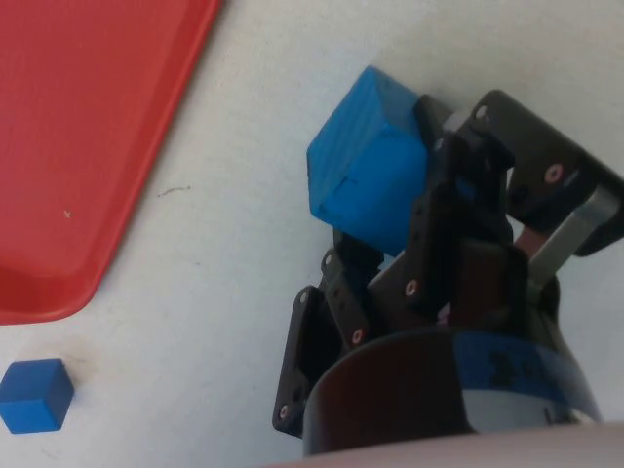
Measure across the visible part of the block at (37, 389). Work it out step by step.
Real span ≈ 3.9 cm
Endpoints: (37, 360), (37, 432)
Span in the image = 432 − 360 = 72 px
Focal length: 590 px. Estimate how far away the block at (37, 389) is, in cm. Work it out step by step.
Distance from the camera = focal length × real span / span in the image = 590 × 3.9 / 72 = 32.0 cm
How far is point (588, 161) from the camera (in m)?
0.141
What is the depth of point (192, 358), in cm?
34.3
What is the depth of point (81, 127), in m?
0.248
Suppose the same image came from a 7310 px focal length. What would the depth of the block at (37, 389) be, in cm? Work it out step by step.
Distance from the camera = focal length × real span / span in the image = 7310 × 3.9 / 72 = 396.0 cm
